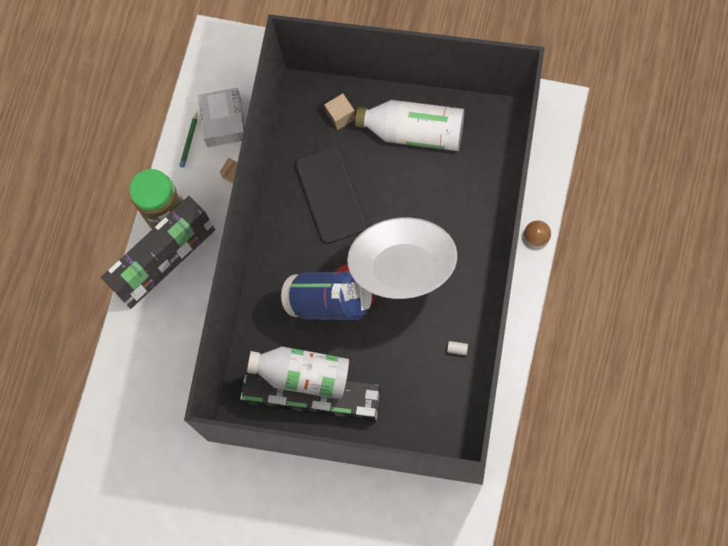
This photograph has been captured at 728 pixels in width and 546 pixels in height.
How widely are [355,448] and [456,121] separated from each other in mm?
525

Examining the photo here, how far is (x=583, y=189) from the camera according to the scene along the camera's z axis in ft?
8.642

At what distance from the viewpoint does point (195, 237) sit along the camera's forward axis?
1.954 metres

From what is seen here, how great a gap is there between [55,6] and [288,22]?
1.114m

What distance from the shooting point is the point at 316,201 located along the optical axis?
1.984 meters

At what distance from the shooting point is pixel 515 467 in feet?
8.155

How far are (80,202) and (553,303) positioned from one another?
3.228 ft

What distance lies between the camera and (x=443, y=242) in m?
1.835

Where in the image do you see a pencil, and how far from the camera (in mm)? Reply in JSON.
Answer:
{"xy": [188, 141], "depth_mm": 2031}

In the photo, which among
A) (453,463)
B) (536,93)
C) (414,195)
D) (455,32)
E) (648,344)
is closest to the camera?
(453,463)

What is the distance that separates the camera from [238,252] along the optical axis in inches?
74.82

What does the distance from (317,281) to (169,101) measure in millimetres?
1062

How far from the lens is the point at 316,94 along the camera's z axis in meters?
2.043

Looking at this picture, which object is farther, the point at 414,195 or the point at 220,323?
the point at 414,195

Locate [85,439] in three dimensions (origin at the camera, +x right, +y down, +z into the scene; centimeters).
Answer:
(-40.5, 24.3, 191.7)

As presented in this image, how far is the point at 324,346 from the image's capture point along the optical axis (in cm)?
192.7

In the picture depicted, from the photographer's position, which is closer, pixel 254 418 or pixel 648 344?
pixel 254 418

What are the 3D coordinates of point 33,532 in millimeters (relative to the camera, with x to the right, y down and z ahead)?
(-633, 497, 2518)

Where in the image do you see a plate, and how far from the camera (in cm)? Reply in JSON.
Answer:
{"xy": [402, 258], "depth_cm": 184.0}
